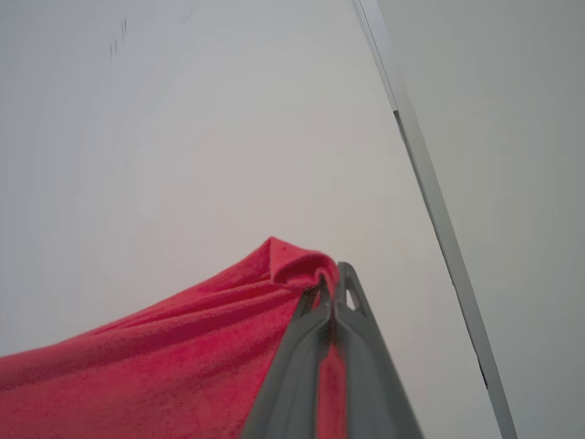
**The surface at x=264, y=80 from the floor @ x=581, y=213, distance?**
about 43.3cm

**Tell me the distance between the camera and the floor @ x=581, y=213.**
about 31.7cm

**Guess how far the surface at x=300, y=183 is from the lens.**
about 36.8cm

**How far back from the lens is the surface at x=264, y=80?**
about 40.5cm

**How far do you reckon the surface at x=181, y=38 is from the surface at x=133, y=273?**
about 31.8cm

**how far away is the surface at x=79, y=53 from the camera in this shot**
about 44.3cm

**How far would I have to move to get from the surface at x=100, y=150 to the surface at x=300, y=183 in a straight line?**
about 26.6cm

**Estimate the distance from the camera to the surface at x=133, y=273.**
about 37.1cm

